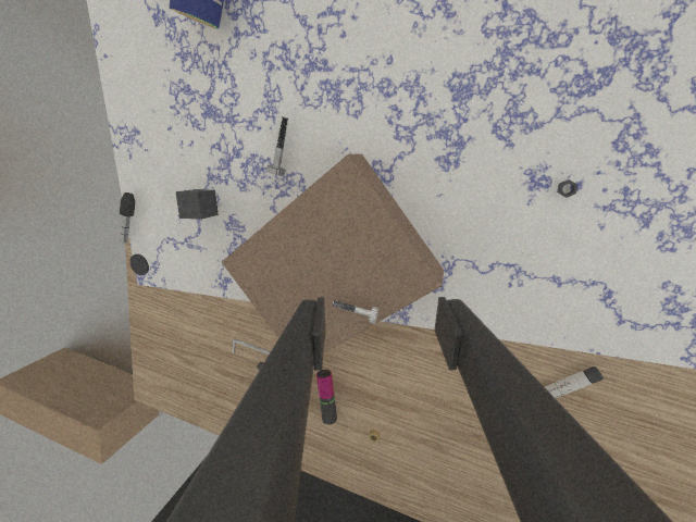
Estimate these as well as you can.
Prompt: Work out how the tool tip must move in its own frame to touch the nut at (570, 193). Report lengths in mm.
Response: Right by 130 millimeters; up by 5 millimeters; forward by 126 millimeters.

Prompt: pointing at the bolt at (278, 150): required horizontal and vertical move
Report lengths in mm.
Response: Left by 62 millimeters; up by 23 millimeters.

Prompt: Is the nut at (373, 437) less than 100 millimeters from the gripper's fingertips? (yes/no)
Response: No.

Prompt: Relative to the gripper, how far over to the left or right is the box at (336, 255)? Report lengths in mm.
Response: Left by 18 millimeters.

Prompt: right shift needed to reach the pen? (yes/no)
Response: Yes.

